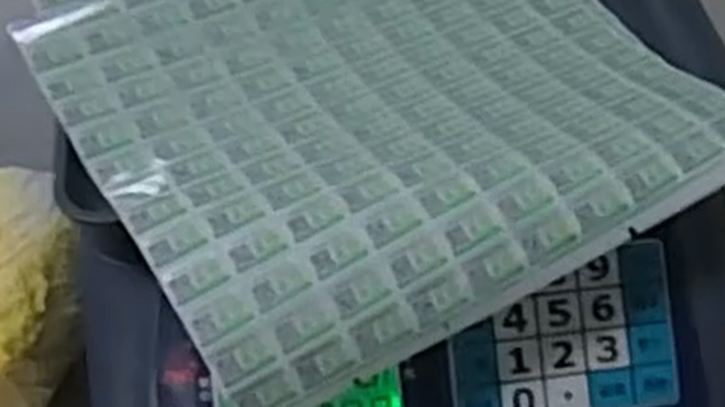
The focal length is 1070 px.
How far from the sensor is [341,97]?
54.5cm

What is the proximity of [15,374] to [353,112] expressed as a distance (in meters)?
0.203

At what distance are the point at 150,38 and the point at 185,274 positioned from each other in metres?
0.156

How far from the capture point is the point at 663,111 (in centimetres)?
51.5

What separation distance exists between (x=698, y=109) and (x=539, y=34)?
10.5cm

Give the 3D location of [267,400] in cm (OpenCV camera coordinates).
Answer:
(-4.1, 8.4, 45.7)

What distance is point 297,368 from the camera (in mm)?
457

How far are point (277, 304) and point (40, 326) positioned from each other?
0.442 ft

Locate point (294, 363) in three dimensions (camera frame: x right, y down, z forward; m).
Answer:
(-0.029, 0.068, 0.456)

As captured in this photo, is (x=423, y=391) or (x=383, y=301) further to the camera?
(x=423, y=391)

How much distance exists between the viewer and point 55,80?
53.4 centimetres

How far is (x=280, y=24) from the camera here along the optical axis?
57.2 centimetres

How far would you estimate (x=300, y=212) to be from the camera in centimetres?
47.6

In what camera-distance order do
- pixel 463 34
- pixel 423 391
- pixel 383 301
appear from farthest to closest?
pixel 463 34, pixel 423 391, pixel 383 301

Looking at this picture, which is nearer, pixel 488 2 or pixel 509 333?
pixel 509 333

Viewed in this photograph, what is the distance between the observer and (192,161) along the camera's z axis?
0.503m

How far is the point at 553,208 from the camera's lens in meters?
0.478

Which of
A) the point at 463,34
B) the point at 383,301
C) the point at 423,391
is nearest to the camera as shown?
the point at 383,301

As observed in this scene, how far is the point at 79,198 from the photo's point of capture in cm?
49.5

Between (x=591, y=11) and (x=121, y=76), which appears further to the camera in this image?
(x=591, y=11)

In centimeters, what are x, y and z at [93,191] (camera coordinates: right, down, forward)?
(-12.3, -0.5, 49.4)

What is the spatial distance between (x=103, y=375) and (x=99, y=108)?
130mm

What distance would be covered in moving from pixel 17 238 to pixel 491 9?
0.280m
